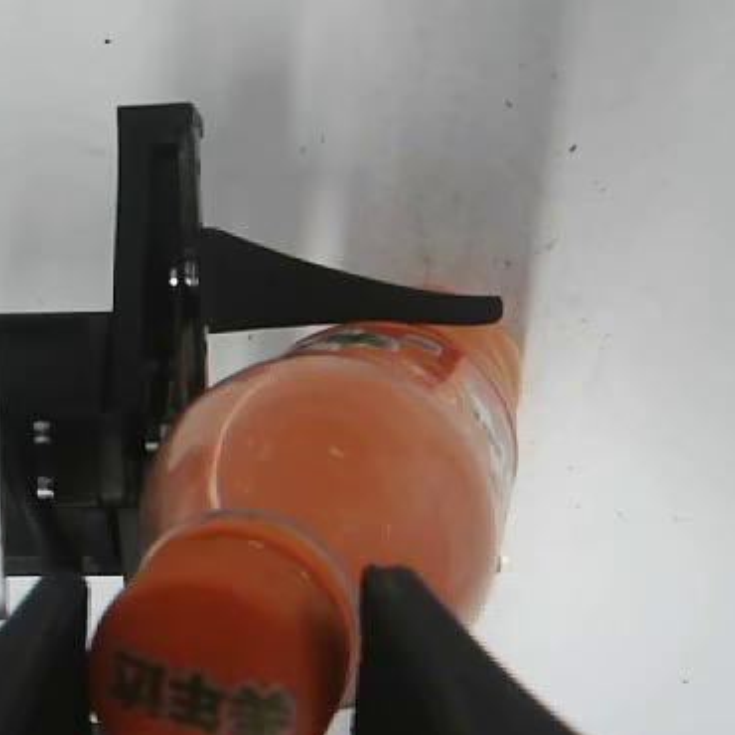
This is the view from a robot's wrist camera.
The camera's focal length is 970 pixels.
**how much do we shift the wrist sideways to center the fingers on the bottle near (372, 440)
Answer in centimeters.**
Roughly 2.2 cm to the right.

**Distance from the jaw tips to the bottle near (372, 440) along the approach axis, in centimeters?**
It's 3.0 cm.

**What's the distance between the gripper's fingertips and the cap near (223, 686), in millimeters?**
It measures 16 mm.

